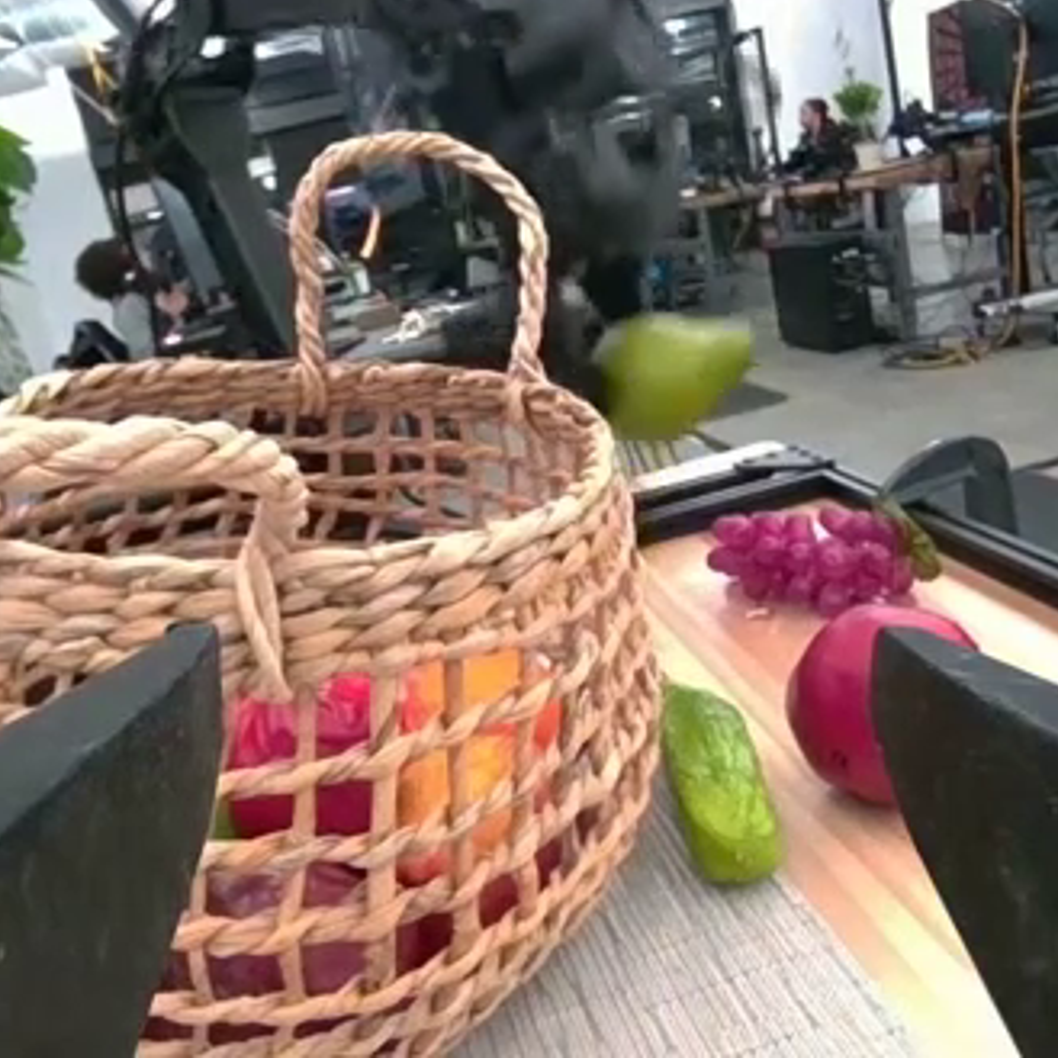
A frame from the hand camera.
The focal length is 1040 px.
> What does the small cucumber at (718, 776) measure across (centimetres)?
Approx. 3.8 cm.
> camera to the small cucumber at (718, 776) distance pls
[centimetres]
Approx. 40.6 cm.
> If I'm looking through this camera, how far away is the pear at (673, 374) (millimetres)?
Approx. 554 mm.
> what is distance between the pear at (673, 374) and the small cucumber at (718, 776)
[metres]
Approx. 0.228 m.
